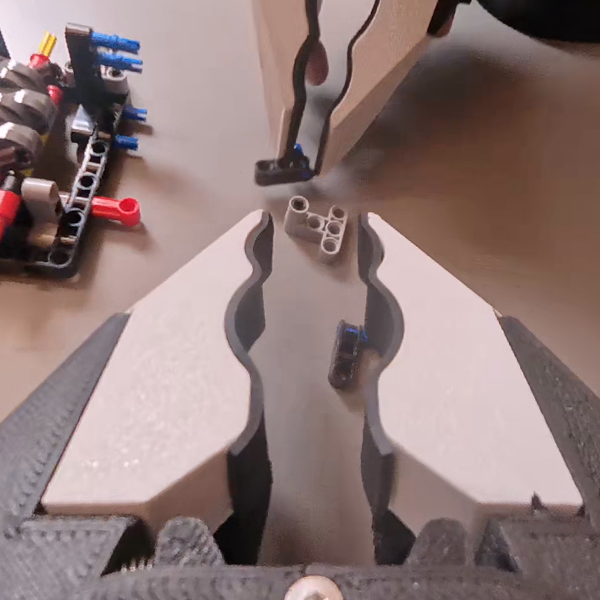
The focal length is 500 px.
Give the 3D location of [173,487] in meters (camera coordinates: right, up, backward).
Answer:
(-0.016, -0.024, -0.068)

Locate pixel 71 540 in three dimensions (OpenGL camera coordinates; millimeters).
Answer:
(-27, -28, -63)

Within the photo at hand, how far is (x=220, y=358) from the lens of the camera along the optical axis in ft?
0.28

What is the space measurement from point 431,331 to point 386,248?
0.03 metres

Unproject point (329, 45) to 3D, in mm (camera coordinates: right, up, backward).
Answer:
(16, 131, -247)

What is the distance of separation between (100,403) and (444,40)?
269mm

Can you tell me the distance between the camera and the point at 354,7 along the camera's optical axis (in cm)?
26.3

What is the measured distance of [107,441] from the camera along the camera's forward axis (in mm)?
74

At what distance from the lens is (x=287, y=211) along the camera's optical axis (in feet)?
0.66

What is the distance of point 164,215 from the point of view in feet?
0.63

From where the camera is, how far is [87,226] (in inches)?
6.99

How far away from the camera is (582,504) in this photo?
6.5 cm

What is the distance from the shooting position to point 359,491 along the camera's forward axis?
6.44 inches

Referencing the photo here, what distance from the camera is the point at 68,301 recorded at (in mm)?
172
